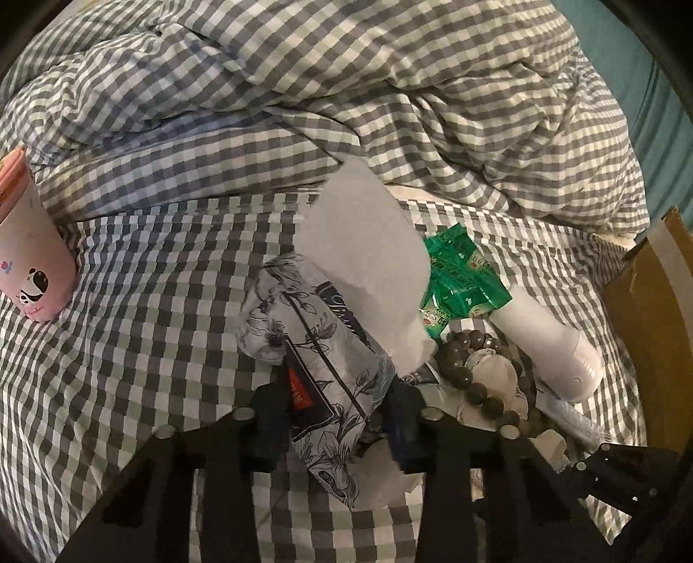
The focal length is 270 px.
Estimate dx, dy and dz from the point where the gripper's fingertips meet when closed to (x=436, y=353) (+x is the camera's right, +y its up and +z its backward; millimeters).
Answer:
(57, 3, -11)

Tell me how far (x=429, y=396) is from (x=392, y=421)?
42 mm

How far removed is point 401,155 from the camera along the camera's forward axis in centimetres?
21.5

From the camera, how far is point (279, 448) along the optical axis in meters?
0.066

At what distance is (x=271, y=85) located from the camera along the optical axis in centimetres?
13.3

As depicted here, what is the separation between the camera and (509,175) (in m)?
0.210

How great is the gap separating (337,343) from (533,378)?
0.145 meters

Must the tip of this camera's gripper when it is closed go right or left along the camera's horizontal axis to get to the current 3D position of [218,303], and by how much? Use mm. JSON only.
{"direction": "left", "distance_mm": 69}

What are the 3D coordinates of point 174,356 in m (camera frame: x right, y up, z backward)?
(-0.089, -0.033, -0.125)

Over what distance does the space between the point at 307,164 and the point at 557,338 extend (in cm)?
22.3

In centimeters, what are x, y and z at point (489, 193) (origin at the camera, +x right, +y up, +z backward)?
(16.2, 10.9, -23.3)

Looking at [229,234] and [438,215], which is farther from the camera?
[438,215]

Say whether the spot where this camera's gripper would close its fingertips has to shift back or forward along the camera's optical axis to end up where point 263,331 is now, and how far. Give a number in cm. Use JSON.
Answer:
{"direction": "back", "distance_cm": 2.5}

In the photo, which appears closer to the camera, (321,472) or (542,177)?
(321,472)

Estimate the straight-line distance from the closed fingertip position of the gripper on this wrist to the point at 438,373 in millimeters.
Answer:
55

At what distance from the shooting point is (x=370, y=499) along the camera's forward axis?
0.085 m

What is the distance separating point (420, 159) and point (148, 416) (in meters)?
0.282

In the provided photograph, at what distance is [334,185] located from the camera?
9.3cm

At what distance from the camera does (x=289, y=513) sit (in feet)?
0.292

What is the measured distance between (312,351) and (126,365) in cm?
11.8

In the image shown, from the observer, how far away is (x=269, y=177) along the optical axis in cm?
19.6

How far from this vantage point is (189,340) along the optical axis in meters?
0.132

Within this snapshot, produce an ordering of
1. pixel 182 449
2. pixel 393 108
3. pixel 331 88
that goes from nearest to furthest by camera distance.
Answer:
pixel 182 449 → pixel 331 88 → pixel 393 108

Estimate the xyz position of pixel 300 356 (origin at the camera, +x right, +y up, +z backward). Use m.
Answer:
(-0.013, -0.022, -0.095)

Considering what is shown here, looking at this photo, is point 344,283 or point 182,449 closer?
point 182,449

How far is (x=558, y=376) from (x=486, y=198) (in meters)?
0.190

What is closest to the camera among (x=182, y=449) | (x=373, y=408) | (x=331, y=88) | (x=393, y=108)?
(x=182, y=449)
